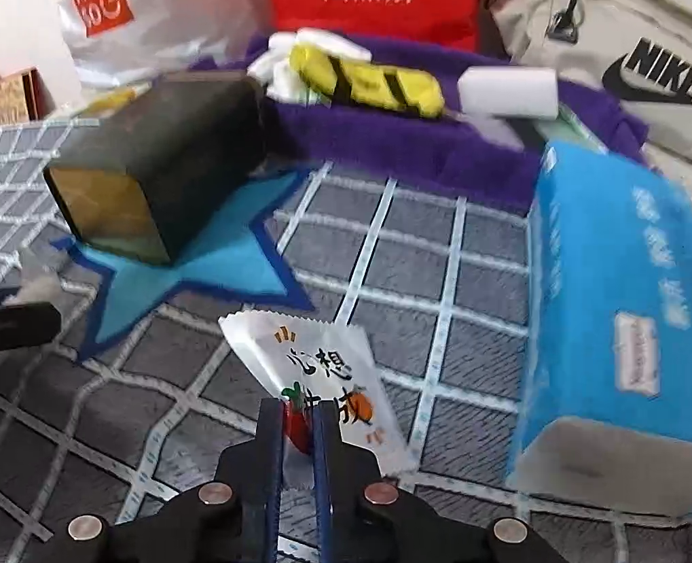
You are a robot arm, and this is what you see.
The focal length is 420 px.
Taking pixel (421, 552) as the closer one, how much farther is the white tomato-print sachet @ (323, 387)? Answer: Just about 2.7 inches.
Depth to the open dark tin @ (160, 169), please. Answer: Its depth is about 6.9 inches.
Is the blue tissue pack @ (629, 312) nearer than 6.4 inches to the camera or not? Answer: yes
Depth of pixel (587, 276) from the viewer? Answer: I'd estimate 4.8 inches.
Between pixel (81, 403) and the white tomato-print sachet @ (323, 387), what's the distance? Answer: Roughly 4.1 inches in a straight line.
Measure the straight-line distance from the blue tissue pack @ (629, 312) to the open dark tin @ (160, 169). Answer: I get 7.6 inches.
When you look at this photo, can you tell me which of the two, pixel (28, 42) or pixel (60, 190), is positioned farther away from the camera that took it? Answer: Pixel (28, 42) is further away.
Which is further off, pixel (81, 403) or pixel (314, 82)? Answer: Pixel (314, 82), I'd say.
